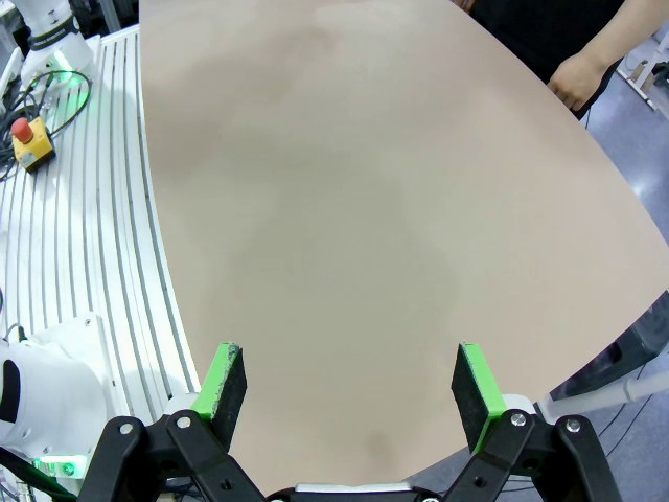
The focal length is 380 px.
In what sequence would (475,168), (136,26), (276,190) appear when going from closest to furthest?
(276,190), (475,168), (136,26)

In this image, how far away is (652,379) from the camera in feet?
2.077

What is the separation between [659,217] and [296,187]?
224.0cm

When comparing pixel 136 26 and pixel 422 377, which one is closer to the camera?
pixel 422 377

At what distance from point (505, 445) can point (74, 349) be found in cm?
52.7

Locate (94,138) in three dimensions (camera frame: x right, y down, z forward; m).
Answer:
(-0.468, -0.236, 0.599)

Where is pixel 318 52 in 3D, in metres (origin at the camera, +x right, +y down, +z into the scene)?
(-0.026, -0.304, 0.495)

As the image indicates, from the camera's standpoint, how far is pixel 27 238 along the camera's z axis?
1.636 ft

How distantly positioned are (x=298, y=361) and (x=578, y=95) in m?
0.652

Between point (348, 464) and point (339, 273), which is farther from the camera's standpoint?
point (339, 273)

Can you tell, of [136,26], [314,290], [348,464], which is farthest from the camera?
[136,26]

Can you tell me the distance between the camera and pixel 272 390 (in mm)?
295

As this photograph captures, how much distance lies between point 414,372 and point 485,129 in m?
0.324

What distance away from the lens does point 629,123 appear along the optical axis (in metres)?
1.911

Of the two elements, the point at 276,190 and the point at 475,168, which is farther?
the point at 475,168

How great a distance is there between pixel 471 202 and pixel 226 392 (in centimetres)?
34.9

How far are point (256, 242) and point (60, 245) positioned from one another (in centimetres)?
40.0

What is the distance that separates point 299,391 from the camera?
296 millimetres

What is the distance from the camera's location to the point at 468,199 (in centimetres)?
39.1

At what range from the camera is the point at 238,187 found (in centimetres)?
38.0

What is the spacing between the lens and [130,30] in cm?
77.9

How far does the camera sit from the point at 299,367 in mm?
305

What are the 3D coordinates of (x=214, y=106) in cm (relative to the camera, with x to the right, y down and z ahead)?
(-15.4, -19.6, 43.5)
